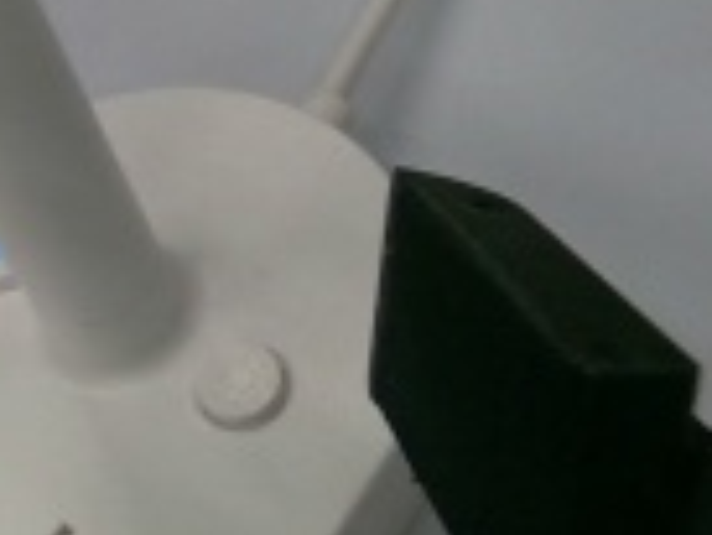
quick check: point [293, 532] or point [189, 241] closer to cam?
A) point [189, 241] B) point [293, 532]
B) point [293, 532]
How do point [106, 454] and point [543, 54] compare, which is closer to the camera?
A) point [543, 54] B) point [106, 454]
B) point [106, 454]
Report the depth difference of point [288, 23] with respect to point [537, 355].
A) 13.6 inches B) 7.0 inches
B) 7.0 inches
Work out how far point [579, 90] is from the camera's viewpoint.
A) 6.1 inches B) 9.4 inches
B) 9.4 inches
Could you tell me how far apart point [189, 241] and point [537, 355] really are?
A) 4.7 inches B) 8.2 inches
A) 4.7 inches
